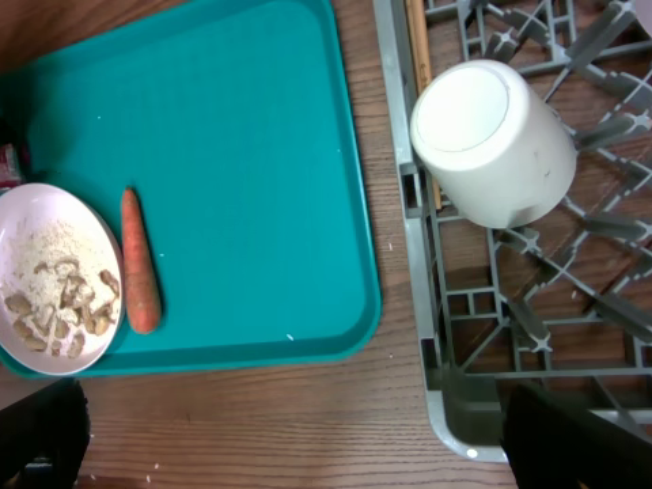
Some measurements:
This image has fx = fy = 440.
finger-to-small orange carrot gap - 31.8 cm.
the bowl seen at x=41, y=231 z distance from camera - 42.9 cm.
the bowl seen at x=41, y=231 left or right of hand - Left.
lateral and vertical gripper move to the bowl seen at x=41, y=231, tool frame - Left by 25.1 cm, down by 9.7 cm.
